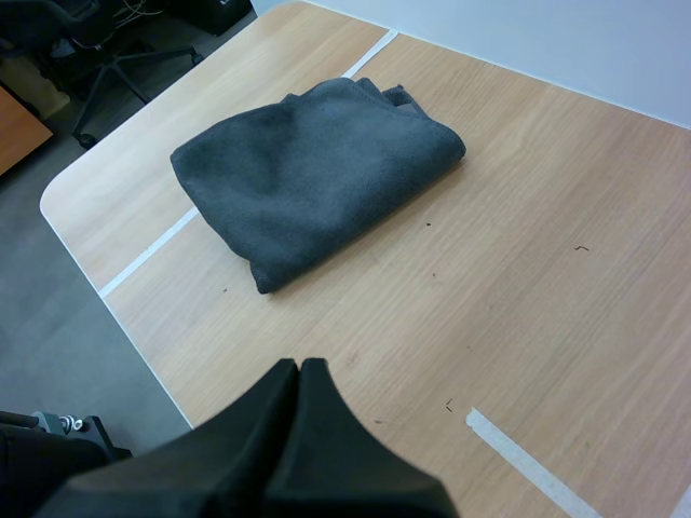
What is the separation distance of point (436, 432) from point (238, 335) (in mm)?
176

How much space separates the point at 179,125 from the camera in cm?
51.3

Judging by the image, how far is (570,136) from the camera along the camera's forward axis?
36.7 cm

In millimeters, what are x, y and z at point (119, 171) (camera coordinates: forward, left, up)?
(497, 277, 110)

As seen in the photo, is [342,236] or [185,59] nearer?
[342,236]

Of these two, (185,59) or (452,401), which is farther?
(185,59)

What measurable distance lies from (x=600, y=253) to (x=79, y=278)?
5.039ft

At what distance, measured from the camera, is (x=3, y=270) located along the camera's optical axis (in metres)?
1.502

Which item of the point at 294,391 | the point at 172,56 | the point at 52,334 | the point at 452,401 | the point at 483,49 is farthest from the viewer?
the point at 172,56

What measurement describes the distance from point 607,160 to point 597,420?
0.214 meters

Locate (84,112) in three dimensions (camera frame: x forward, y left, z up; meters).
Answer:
(1.776, 1.141, 0.644)

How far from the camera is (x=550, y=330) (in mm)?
292

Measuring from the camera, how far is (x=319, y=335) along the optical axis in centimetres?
33.2

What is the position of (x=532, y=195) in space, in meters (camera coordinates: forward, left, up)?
(0.348, -0.153, 0.056)

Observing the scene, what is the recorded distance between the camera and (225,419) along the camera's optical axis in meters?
0.078

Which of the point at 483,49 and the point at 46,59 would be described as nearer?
the point at 483,49

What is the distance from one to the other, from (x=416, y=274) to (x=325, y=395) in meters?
0.251

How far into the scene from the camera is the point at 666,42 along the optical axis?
30.9cm

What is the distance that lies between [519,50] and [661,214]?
0.670 ft

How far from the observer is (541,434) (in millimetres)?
262

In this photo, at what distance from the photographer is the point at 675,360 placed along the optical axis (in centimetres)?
26.4

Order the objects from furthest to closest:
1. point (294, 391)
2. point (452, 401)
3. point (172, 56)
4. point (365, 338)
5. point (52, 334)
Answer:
point (172, 56)
point (52, 334)
point (365, 338)
point (452, 401)
point (294, 391)

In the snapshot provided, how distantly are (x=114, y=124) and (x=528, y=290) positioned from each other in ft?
6.483
